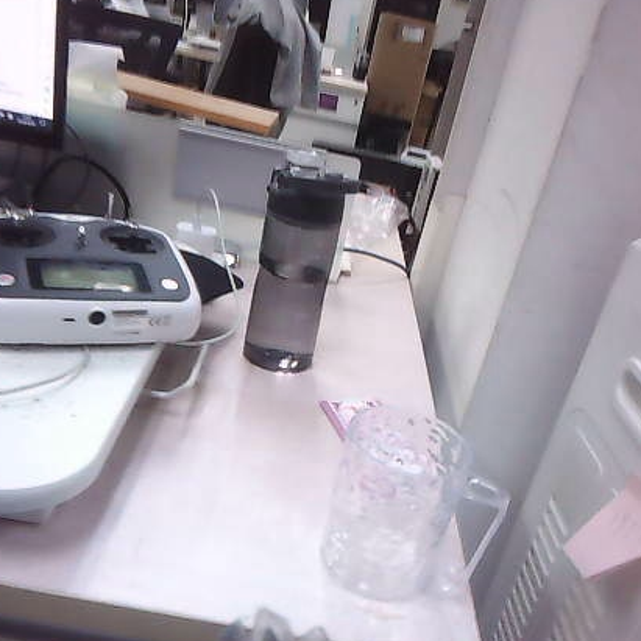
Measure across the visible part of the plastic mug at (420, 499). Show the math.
Actual span ~ 11.5 cm
Edge pixels: (398, 598), (438, 420)
Span in pixels = sqrt((438 - 398)**2 + (598 - 420)**2) = 182 px
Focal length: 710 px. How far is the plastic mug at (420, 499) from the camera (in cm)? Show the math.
Depth = focal length * actual span / span in pixels = 710 * 11.5 / 182 = 44.9 cm
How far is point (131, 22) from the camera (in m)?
2.073
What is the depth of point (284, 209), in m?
0.638
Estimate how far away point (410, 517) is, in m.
0.419
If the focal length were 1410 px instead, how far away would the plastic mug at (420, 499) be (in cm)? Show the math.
Depth = focal length * actual span / span in pixels = 1410 * 11.5 / 182 = 89.1 cm
